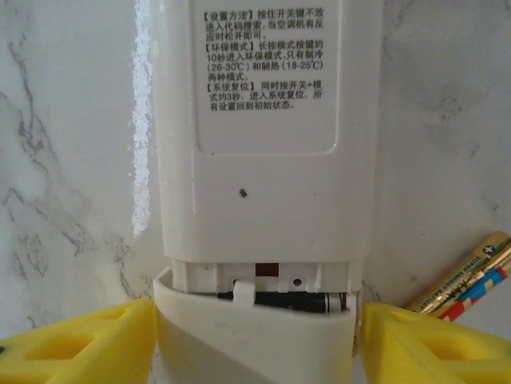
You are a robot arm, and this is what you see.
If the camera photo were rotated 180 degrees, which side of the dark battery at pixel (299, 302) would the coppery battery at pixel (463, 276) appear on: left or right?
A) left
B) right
A) left
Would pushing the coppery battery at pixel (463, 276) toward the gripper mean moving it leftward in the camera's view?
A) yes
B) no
A) yes
